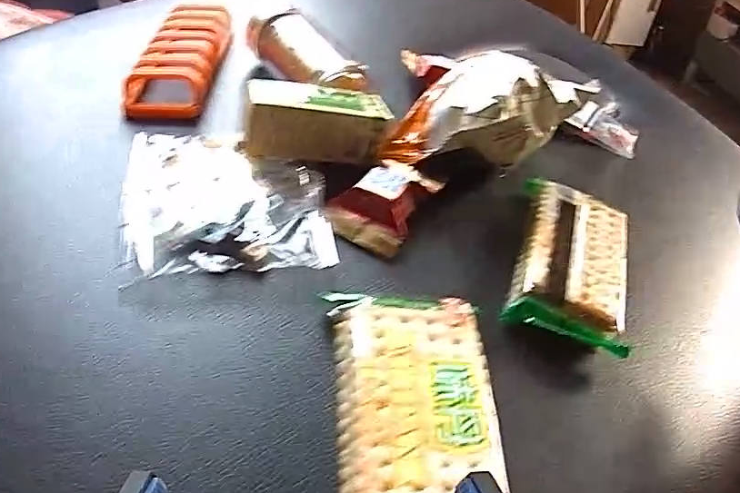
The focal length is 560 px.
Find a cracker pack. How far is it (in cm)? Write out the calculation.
Location: (414, 424)
Edge pixels: (335, 425), (497, 421)
Span in pixels = sqrt((497 - 335)^2 + (425 - 421)^2) = 162 px
Real span ≈ 5.4 cm
Distance = focal length * real span / span in pixels = 560 * 5.4 / 162 = 18.7 cm
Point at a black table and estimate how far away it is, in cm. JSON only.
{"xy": [5, 333], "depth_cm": 21.1}
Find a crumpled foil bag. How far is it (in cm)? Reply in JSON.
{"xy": [491, 111], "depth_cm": 24.4}
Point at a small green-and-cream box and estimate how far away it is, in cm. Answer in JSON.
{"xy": [314, 124], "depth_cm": 26.4}
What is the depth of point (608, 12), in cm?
152.8
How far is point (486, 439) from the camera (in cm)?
17.2
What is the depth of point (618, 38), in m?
1.664
